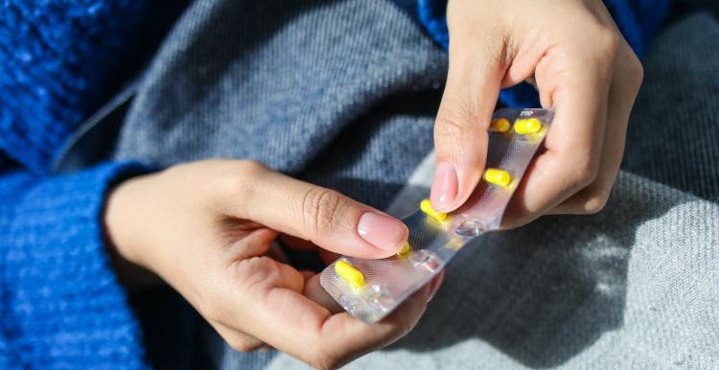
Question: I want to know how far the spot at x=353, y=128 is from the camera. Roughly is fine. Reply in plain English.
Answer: The distance from the camera to the spot at x=353, y=128 comes out to 34cm.

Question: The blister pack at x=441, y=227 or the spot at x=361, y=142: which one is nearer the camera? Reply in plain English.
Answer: Looking at the blister pack at x=441, y=227 and the spot at x=361, y=142, what sits nearer the lens is the blister pack at x=441, y=227.

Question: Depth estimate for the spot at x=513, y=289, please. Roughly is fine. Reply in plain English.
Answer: From where the picture was taken, the spot at x=513, y=289 is about 31cm away.

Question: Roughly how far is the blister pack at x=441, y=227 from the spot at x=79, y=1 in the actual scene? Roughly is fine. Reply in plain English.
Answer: Straight-line distance, the blister pack at x=441, y=227 to the spot at x=79, y=1: 20cm.

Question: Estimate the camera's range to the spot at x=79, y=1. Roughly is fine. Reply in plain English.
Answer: From the lens, the spot at x=79, y=1 is about 35cm away.

